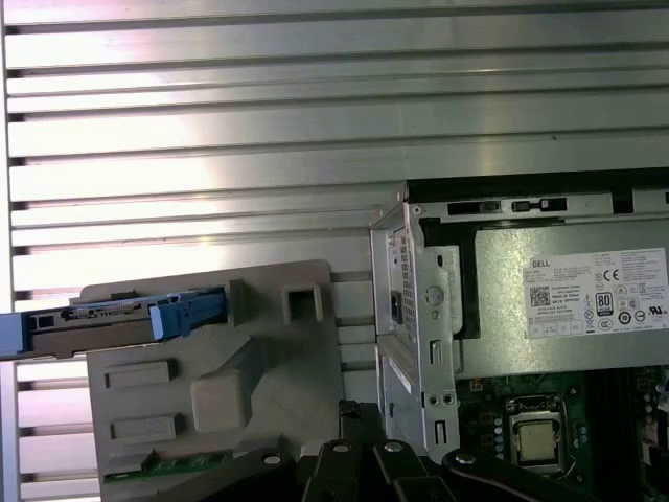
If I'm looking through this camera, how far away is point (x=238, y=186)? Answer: 37 centimeters.
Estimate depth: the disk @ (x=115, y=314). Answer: 21 centimeters.
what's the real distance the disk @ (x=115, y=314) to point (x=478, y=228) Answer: 19 centimeters.
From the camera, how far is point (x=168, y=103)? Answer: 37 centimeters.
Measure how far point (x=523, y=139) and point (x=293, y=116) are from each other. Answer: 21 centimeters.
